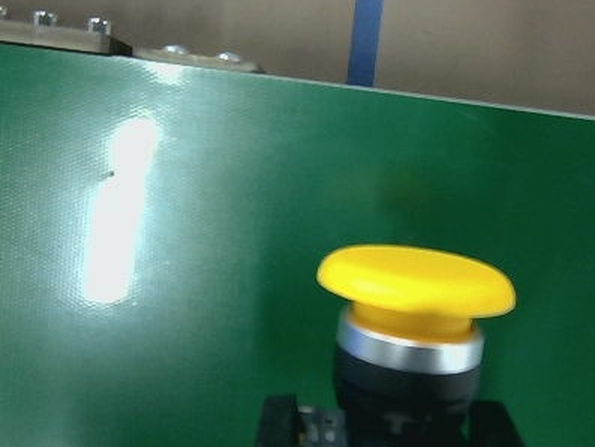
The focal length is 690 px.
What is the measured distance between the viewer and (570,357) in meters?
0.20

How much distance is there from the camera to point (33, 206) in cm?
19.4

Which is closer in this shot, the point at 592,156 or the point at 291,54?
the point at 592,156

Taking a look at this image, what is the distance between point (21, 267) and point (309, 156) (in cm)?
8.5

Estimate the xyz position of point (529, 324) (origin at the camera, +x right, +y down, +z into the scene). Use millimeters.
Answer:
(66, 29, 195)

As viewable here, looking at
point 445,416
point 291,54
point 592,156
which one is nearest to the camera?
point 445,416

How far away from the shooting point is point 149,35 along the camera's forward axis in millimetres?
254

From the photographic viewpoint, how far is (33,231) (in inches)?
7.69

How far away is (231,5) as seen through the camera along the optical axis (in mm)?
252

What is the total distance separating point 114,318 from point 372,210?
0.08 metres

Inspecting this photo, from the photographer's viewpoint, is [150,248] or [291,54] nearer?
[150,248]

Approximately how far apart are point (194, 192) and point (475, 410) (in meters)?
0.09

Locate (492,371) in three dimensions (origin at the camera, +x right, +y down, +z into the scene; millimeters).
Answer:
(55, 42, 197)

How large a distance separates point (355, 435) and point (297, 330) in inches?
2.25

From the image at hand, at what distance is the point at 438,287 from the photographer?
138 mm

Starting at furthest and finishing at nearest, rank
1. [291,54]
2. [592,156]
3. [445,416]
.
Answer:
[291,54]
[592,156]
[445,416]

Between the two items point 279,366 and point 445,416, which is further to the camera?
point 279,366

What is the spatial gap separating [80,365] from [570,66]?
0.20 metres

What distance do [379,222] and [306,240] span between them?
0.02 metres

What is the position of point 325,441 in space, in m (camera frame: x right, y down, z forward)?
(0.006, 0.045, 0.145)

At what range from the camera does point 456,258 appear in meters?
0.15

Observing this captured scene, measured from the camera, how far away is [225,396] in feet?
0.66

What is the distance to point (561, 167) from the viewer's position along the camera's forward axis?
0.19m
